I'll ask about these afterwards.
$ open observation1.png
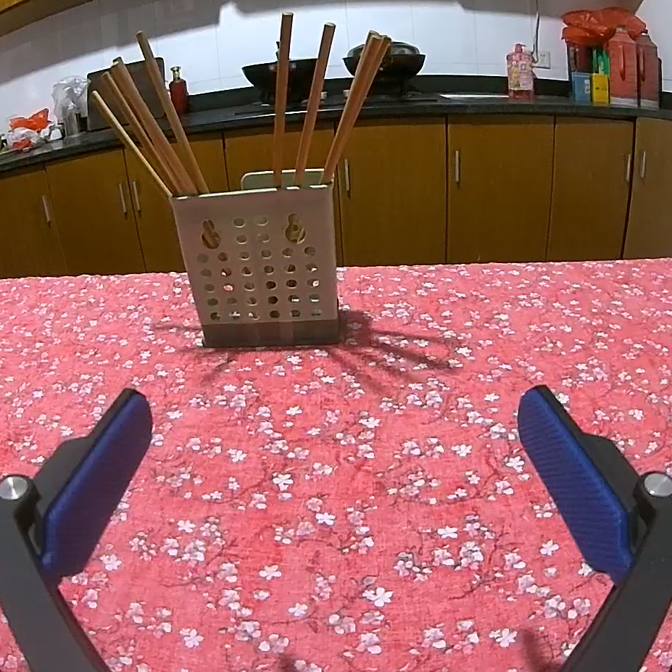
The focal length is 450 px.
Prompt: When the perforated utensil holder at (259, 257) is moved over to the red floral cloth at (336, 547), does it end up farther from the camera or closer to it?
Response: closer

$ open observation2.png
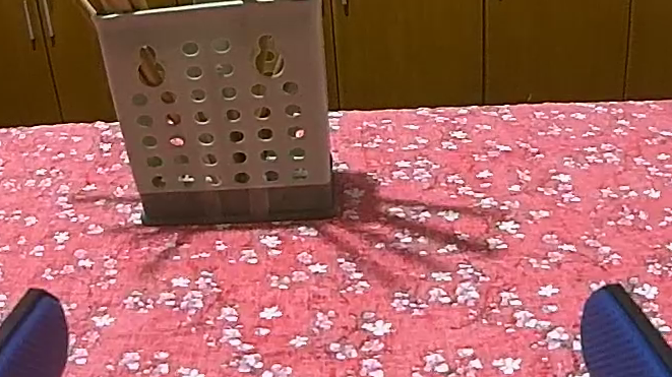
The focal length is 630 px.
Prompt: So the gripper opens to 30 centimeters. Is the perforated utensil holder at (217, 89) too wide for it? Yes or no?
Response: no

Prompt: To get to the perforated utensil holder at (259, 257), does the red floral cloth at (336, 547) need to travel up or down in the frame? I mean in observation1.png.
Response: up

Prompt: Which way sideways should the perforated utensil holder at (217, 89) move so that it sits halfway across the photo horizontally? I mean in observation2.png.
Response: right

